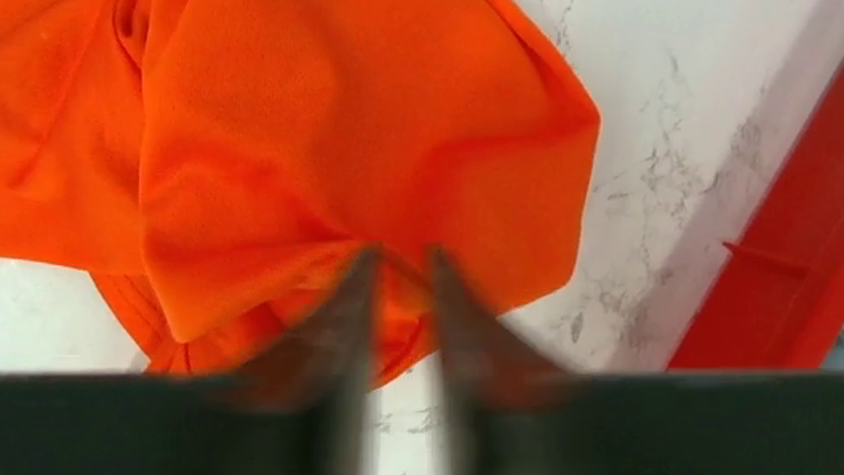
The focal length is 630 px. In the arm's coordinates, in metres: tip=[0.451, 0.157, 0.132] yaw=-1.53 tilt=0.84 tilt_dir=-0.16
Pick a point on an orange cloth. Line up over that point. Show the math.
Orange cloth: at (211, 55)
Going straight down, the gripper lands at: (365, 232)
Offset right in the image: about -0.047 m
Offset up in the image: about 0.056 m
Image right, in the arm's axes = (cos(yaw), sin(yaw)) = (cos(-1.53), sin(-1.53)) = (0.041, -0.999)
Image up, in the arm's axes = (-sin(yaw), cos(yaw)) = (0.999, 0.041)
Move = offset right * image right + offset up * image up = -0.047 * (0.041, -0.999) + 0.056 * (0.999, 0.041) = (0.054, 0.049) m
Target = tip + move = (0.451, 0.157) + (0.054, 0.049) = (0.505, 0.206) m
Length of the move = sqrt(0.054^2 + 0.049^2) = 0.073 m
Lined up already (within 0.02 m)? 0.073 >= 0.02, so no
